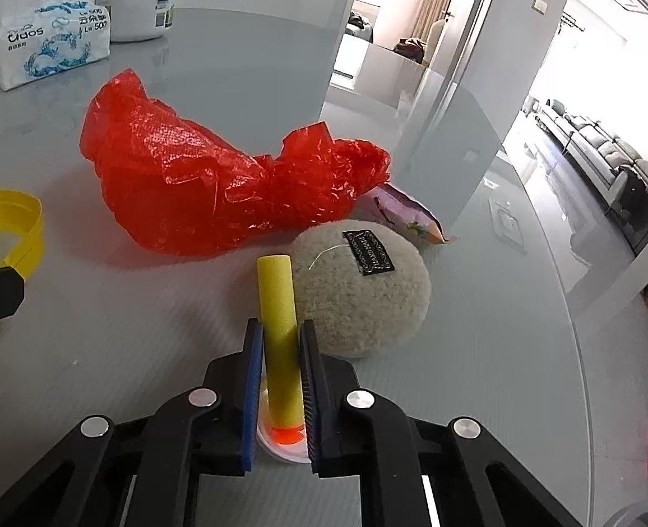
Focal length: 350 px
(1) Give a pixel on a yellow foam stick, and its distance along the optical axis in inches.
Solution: (277, 314), 5 inches
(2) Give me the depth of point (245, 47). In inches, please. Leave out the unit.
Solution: 19
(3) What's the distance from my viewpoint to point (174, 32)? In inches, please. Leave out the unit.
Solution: 19
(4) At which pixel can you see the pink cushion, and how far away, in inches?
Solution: no pink cushion in this image
